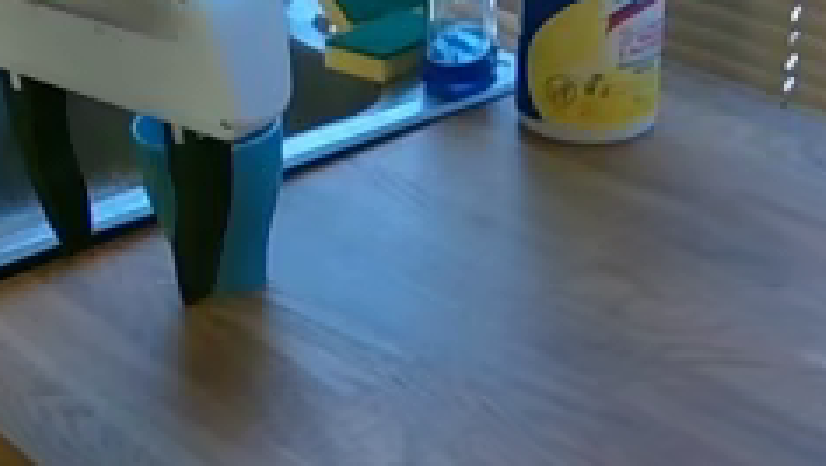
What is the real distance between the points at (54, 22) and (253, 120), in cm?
11.2
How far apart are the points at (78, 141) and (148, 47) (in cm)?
12.0
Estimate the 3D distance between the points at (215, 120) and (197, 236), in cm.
7.7
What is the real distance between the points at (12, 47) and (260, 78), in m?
0.143
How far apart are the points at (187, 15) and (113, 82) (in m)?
0.068
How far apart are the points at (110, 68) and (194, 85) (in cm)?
5.2
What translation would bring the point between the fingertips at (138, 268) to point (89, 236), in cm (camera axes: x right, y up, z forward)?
-3.0, 1.7, 2.1
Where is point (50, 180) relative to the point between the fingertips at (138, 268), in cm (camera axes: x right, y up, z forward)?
-4.0, 4.2, -0.9
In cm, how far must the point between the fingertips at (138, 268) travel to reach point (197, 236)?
6.5
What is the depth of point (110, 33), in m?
0.584
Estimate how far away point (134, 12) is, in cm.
57.2
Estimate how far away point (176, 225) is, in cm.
62.6
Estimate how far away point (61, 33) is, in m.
0.603
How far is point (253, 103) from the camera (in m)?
0.563
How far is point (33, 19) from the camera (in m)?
0.611
